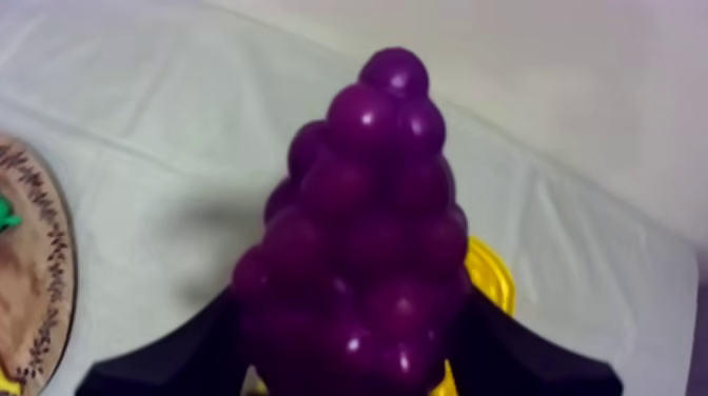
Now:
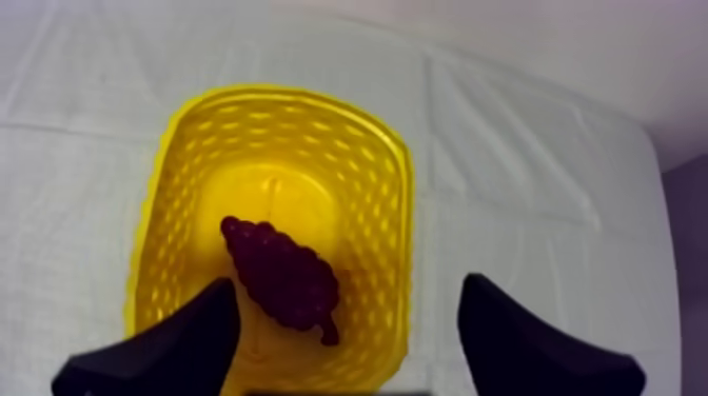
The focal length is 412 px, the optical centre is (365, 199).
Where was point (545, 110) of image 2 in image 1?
[617, 230]
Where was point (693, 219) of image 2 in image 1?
out of view
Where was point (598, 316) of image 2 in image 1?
out of view
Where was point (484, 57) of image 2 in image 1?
[579, 172]
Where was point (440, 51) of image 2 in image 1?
[545, 161]
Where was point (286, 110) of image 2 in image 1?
hidden
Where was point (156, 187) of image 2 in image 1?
hidden
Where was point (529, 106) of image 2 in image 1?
[605, 226]
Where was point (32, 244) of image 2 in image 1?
[133, 284]
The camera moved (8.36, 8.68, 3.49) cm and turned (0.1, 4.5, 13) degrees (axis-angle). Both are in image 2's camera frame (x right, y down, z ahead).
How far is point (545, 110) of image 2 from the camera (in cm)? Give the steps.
In image 1: (617, 230)
Lens distortion: too large to triangulate
Estimated depth ~ 50.3 cm
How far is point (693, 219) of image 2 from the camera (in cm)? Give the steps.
In image 1: out of view, so can't triangulate
Estimated depth ~ 69.4 cm
